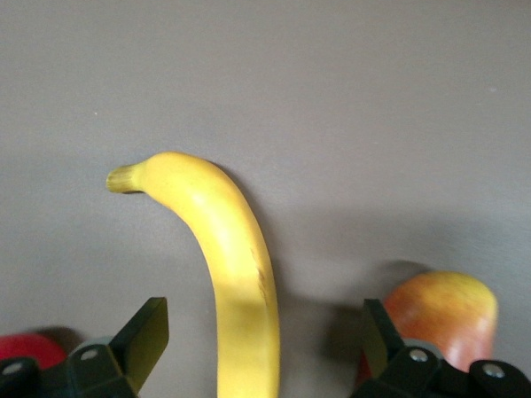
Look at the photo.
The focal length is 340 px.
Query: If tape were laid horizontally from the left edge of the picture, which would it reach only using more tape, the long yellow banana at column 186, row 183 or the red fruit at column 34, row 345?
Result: the long yellow banana
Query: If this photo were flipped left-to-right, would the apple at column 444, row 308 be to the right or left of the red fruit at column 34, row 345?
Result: left
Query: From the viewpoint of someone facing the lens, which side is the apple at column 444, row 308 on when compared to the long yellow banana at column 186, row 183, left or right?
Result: left
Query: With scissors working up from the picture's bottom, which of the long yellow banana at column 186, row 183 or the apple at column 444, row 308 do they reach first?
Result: the apple
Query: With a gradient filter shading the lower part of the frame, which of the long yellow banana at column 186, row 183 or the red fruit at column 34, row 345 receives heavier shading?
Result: the red fruit
